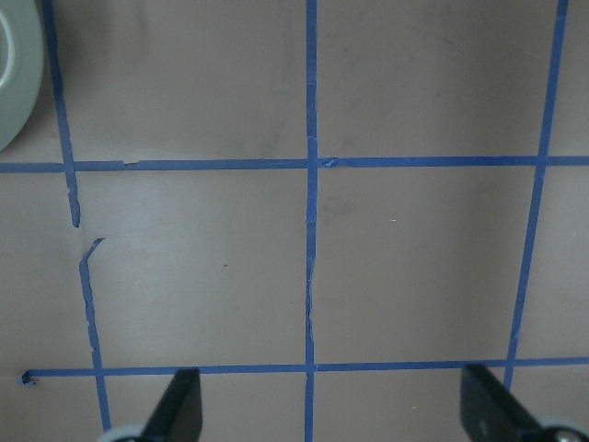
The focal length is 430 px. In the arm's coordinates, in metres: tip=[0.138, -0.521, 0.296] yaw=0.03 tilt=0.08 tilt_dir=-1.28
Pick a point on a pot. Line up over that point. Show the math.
Pot: pixel (11, 78)
Where the gripper would land: (302, 221)
Gap right in the picture ≈ -0.254 m
Gap up in the picture ≈ 0.144 m
Picture right, in the arm's axes = (cos(yaw), sin(yaw)) = (cos(0.03), sin(0.03)) = (1.000, 0.030)
Picture up, in the arm's axes = (-sin(yaw), cos(yaw)) = (-0.030, 1.000)
Move = gap right * picture right + gap up * picture up = -0.254 * (1.000, 0.030) + 0.144 * (-0.030, 1.000) = (-0.258, 0.136) m
Target = tip + move = (0.138, -0.521) + (-0.258, 0.136) = (-0.120, -0.385) m
Length of the move = sqrt((-0.258)^2 + 0.136^2) = 0.292 m
Already lined up (within 0.02 m)? 0.292 >= 0.02, so no
